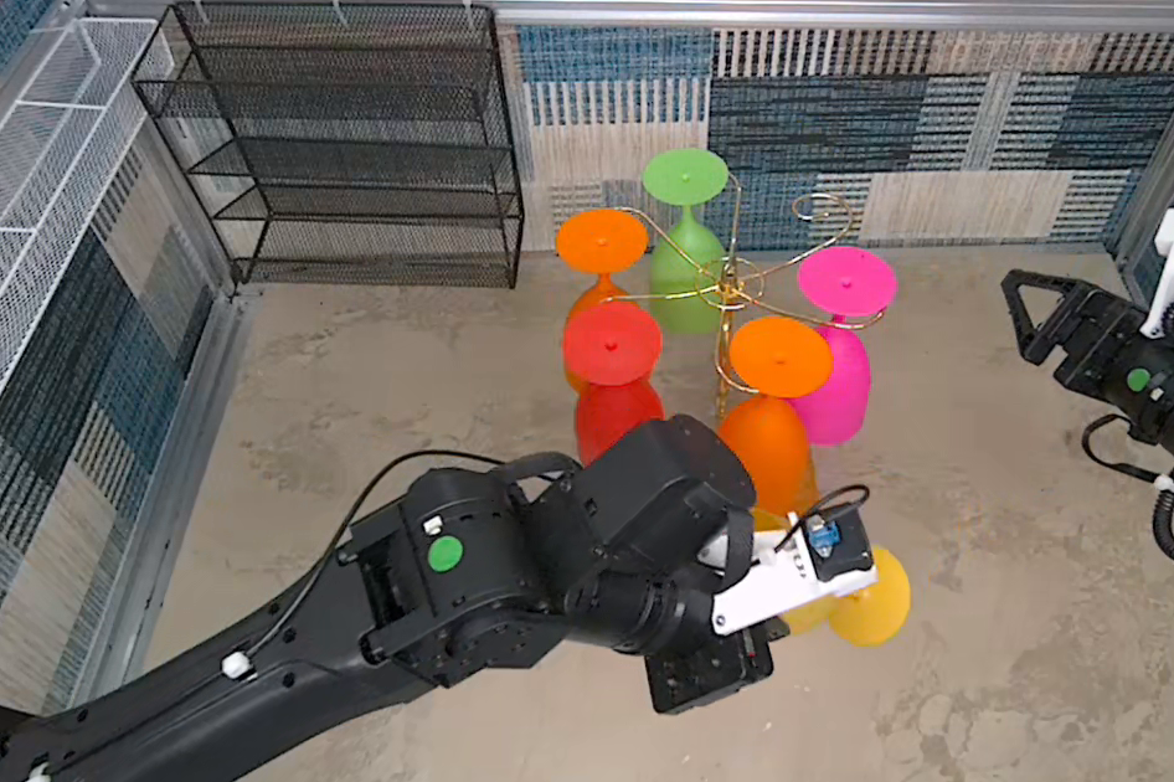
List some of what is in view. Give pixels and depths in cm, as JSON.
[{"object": "black wire mesh shelf", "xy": [334, 144], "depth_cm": 112.7}, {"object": "green wine glass", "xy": [685, 297], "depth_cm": 77.3}]
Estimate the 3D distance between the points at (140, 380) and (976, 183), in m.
1.04
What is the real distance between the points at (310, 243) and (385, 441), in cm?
32.8
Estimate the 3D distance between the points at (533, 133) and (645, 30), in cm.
18.9
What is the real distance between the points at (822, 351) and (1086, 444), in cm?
19.4
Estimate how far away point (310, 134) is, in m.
1.12
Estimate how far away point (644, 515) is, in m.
0.41
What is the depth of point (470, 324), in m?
1.20
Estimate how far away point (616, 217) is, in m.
0.80
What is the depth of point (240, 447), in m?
1.05
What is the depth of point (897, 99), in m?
1.10
